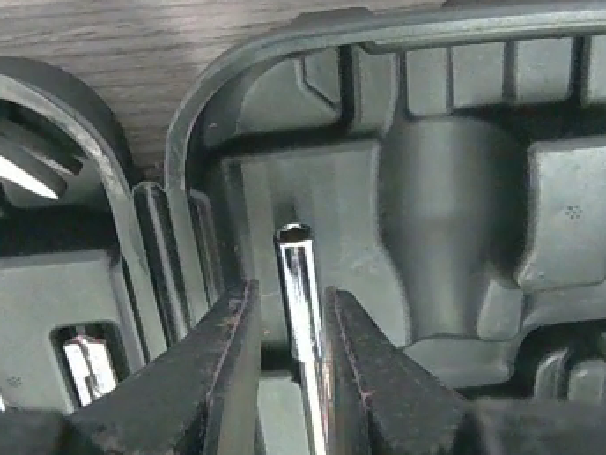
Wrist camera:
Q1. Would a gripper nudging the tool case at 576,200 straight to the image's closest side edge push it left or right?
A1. right

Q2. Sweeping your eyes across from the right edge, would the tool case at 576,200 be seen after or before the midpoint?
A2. before

